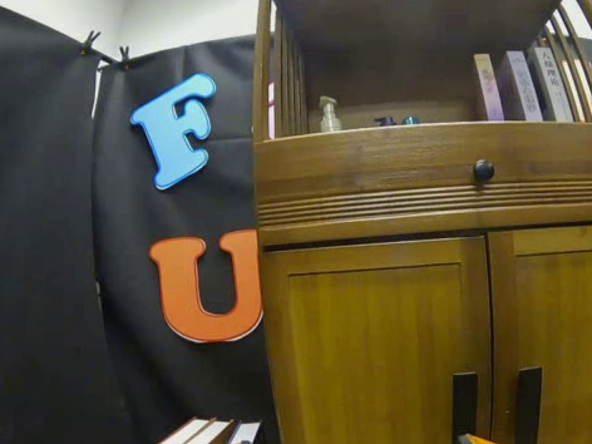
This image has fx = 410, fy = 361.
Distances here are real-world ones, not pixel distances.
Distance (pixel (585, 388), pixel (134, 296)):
99.2 cm
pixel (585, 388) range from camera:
37.2 cm
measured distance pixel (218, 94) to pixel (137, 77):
30.0 cm
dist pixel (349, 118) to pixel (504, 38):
41.1 cm
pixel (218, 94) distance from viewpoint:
104.2 cm
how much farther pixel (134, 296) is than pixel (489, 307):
54.8 cm
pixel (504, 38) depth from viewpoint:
70.6 cm
